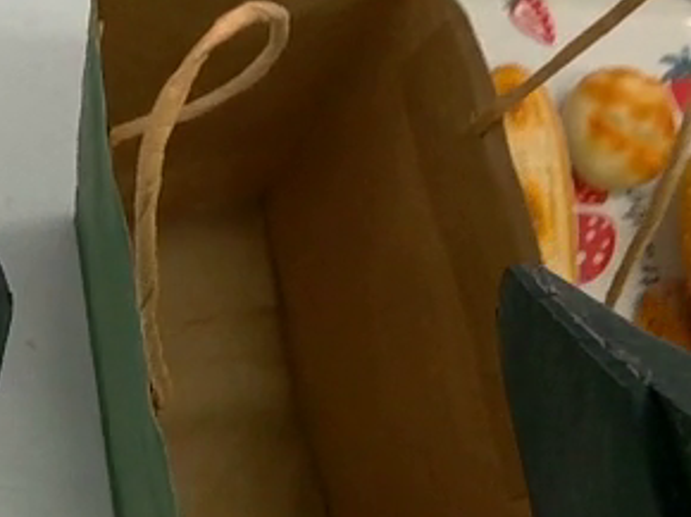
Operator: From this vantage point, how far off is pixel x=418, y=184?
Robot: Relative to the camera, pixel x=418, y=184 sits at a depth of 33.6 centimeters.
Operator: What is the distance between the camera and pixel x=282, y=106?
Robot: The camera's distance to pixel x=282, y=106 comes out to 40.7 centimeters.
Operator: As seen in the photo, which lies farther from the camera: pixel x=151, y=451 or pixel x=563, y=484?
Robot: Of pixel x=151, y=451 and pixel x=563, y=484, the one sitting further away is pixel x=151, y=451.
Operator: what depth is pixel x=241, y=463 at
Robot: The camera sees pixel x=241, y=463 at a depth of 48.9 centimeters.
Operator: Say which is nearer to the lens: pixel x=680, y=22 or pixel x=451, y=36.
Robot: Comparing pixel x=680, y=22 and pixel x=451, y=36, the smaller distance from the camera belongs to pixel x=451, y=36.
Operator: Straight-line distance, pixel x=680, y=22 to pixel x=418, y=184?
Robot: Measured point to point, pixel x=680, y=22 and pixel x=418, y=184 are 43.0 centimeters apart.
